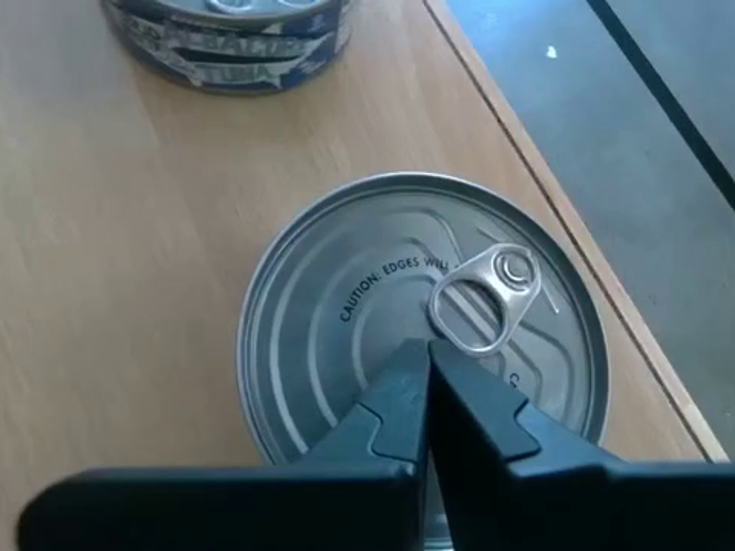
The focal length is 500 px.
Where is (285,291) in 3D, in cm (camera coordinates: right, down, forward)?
(-1.8, 0.4, 11.1)

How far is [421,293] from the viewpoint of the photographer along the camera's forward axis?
108mm

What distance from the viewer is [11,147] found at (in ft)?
0.45

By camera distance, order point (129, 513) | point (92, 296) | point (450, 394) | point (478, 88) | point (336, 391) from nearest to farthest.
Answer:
point (129, 513)
point (450, 394)
point (336, 391)
point (92, 296)
point (478, 88)

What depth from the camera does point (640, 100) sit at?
1.30 m

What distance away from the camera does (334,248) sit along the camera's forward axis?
0.11 m

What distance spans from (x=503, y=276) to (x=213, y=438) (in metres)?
0.08

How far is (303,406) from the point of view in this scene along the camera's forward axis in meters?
0.11

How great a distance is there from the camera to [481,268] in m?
0.11

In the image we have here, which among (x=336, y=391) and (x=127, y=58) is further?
(x=127, y=58)

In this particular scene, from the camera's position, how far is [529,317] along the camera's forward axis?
11.2 centimetres

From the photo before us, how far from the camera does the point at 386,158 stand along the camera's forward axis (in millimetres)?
157

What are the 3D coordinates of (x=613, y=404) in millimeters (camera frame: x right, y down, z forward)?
(73, 38, 145)

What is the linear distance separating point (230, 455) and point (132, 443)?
0.02m

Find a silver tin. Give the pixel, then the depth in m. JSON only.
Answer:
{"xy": [420, 331], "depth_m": 0.106}

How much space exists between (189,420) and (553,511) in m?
0.10

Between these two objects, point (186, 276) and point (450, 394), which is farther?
point (186, 276)
